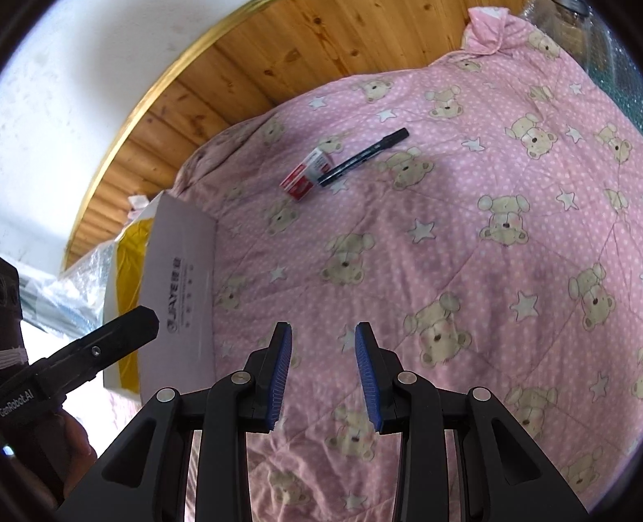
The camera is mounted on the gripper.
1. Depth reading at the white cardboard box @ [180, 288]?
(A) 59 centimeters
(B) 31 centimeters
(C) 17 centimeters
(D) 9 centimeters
B
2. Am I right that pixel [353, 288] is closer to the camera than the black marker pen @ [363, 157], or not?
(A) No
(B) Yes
B
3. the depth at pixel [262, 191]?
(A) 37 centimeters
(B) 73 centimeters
A
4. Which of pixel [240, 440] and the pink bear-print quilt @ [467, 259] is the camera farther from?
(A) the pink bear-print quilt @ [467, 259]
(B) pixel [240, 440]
A
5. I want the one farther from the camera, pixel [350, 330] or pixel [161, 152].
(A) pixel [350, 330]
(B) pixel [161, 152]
B
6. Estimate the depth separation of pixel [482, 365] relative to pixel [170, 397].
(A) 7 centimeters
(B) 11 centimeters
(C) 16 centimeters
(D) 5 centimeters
B
